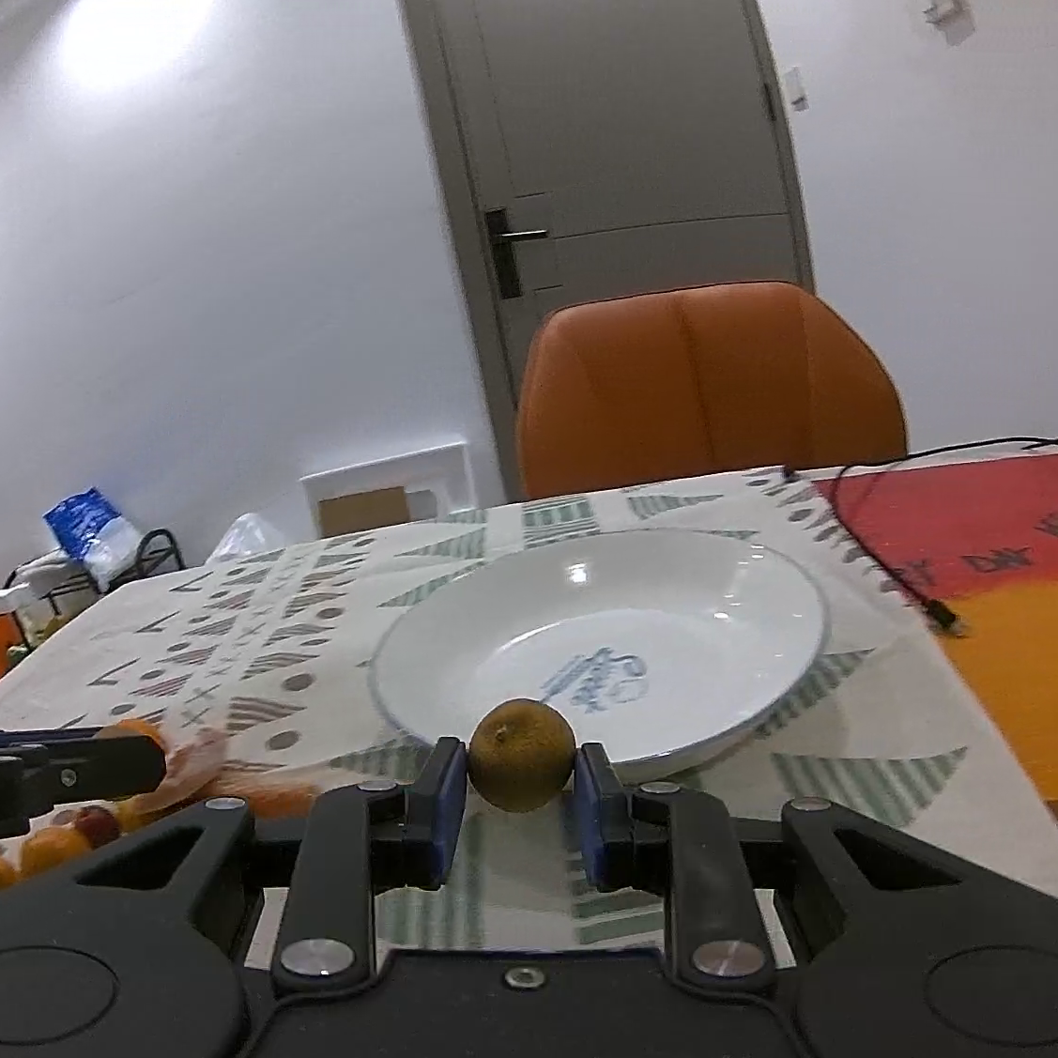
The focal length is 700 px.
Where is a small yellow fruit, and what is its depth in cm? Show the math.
Location: (523, 745)
Opposite edges: (495, 806), (546, 705)
Size in pixels = √((546 − 495)² + (806 − 705)²) = 113 px
Actual size ≈ 2.2 cm
Depth = focal length × actual size / size in pixels = 700 × 2.2 / 113 = 13.6 cm
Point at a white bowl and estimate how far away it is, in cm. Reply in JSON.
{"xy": [664, 643], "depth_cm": 34.7}
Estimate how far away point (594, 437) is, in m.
0.78
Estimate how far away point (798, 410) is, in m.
0.81
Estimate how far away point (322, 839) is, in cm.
7.8
